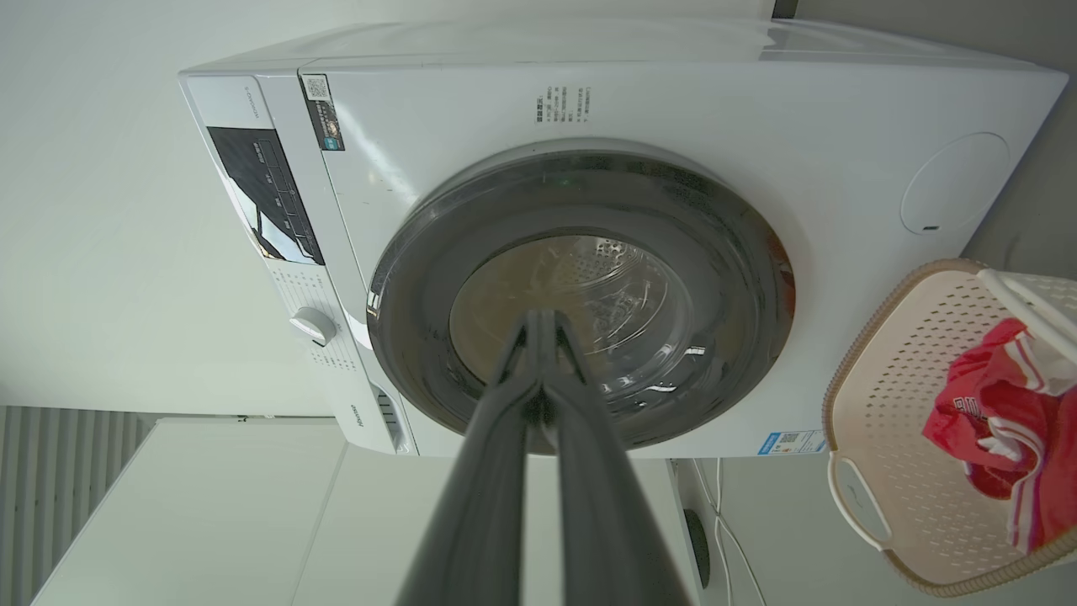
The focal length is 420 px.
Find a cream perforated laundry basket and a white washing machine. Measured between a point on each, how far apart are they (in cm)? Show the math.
Cream perforated laundry basket: at (921, 514), depth ≈ 44.1 cm
White washing machine: at (690, 179), depth ≈ 35.1 cm
Offset in the image plane ≈ 45.7 cm
Depth offset = 44.1 - 35.1 = 9.0 cm
Straight-line distance = √(offset in the image plane² + depth offset²) = √(45.7² + 9.0²) = 46.6 cm
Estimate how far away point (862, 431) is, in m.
0.515
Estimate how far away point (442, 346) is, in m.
0.522
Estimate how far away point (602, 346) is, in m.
0.613
